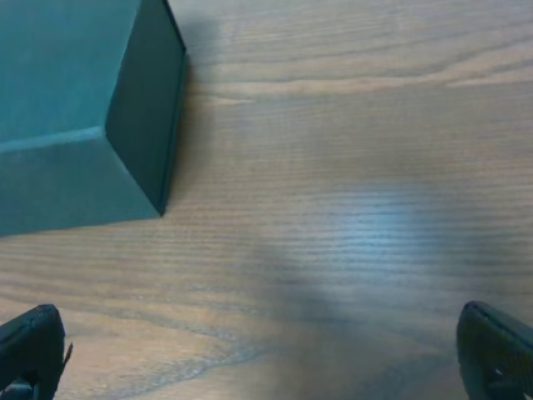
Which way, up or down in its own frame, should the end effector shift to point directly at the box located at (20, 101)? Up
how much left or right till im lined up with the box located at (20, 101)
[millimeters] Left 133 mm
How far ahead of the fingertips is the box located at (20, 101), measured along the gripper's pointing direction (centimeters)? ~15.5 cm
